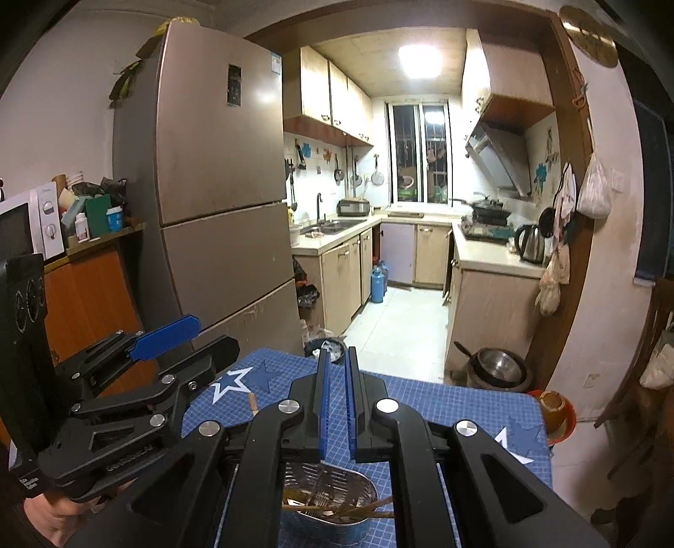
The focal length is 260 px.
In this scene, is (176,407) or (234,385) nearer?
(176,407)

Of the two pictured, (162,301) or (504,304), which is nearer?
(162,301)

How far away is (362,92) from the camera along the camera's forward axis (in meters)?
2.271

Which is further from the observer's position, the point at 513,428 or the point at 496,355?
the point at 496,355

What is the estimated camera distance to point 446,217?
2662mm

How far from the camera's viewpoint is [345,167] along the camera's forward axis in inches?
116.15

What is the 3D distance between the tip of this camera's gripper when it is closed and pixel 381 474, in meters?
0.360

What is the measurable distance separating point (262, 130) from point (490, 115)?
1371 millimetres

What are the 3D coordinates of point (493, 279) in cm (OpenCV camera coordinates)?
(80.5, -3.7, 114.9)

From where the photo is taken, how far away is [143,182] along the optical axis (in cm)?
59.1

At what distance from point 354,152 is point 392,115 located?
2.298 feet

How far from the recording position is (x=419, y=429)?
0.063 metres

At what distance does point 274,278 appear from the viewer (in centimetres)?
103.4

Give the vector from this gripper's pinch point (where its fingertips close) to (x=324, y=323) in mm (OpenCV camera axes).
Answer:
(-75, 206, 1568)

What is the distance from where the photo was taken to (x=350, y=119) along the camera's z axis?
206.5 cm

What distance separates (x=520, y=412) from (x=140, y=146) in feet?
4.122

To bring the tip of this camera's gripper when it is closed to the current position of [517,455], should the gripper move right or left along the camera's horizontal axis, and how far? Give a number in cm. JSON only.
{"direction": "right", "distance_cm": 33.7}

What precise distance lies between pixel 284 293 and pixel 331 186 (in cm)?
198.6

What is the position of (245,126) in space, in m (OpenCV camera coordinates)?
(-0.315, -0.558, 0.741)

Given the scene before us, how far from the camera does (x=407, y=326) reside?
7.084 ft

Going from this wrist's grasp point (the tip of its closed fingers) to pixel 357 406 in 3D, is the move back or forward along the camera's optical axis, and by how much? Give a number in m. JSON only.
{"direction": "back", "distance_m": 0.050}

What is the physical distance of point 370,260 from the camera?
97.93 inches

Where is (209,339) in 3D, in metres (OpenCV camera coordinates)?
(-0.414, 0.173, 0.772)

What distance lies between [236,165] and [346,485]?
895 mm

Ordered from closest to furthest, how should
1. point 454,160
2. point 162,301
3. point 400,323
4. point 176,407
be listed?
point 176,407 → point 162,301 → point 400,323 → point 454,160

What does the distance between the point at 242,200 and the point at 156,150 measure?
0.364 meters

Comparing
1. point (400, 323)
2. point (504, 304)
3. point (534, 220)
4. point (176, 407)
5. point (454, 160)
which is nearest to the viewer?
point (176, 407)
